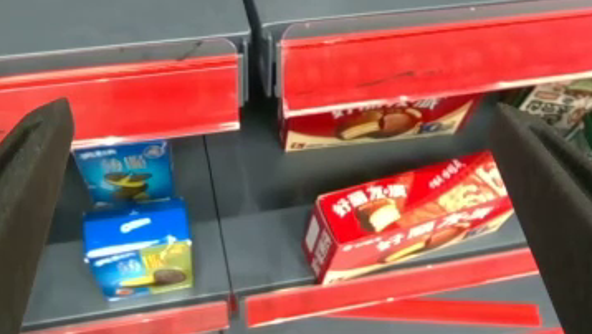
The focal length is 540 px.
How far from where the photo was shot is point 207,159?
2.306 feet

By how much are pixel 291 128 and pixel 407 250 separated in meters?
0.202

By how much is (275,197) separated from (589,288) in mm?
600

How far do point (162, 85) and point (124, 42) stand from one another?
2.6 cm

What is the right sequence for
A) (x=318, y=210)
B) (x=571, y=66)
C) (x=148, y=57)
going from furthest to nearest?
(x=318, y=210), (x=571, y=66), (x=148, y=57)

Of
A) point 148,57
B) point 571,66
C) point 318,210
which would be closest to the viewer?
point 148,57

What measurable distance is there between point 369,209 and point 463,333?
24.02 inches

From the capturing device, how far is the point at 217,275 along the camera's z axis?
2.068 feet

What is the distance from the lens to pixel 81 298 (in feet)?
1.947

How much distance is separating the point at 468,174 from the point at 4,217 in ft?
1.850

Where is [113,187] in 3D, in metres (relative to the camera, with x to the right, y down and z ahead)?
(-0.210, 0.024, 0.603)

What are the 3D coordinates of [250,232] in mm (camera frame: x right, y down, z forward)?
(-57, 79, 663)

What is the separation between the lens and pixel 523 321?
107.9 centimetres

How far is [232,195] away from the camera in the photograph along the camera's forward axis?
2.241 feet

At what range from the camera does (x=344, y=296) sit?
65.7 cm

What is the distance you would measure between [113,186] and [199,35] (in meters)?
0.398

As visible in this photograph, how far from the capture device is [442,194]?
58.5 cm

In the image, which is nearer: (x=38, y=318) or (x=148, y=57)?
(x=148, y=57)

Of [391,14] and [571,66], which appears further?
[571,66]

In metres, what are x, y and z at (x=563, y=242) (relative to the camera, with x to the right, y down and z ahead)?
(0.048, 0.013, 0.103)

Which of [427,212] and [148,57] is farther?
[427,212]

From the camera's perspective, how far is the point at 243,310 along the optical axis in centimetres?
63.5

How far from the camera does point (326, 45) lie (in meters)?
0.256
